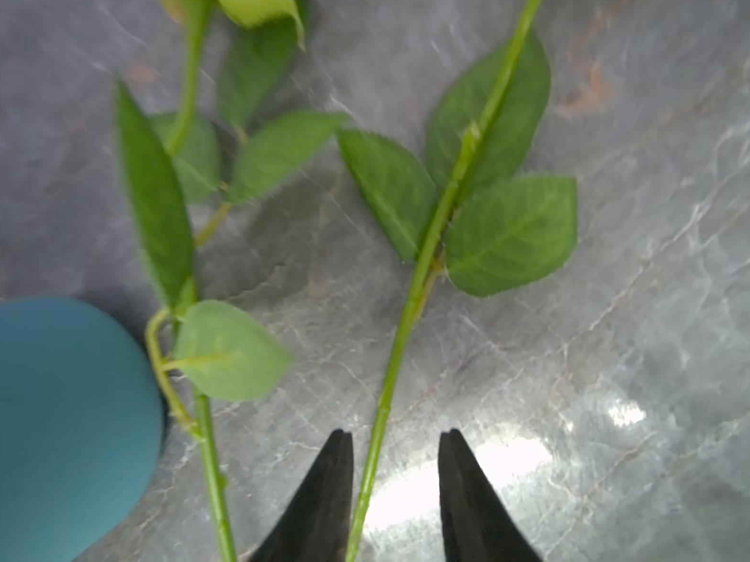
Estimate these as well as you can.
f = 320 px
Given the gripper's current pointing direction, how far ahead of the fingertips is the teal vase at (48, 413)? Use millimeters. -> 6 millimeters
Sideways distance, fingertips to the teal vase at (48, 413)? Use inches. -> left: 4.2 inches
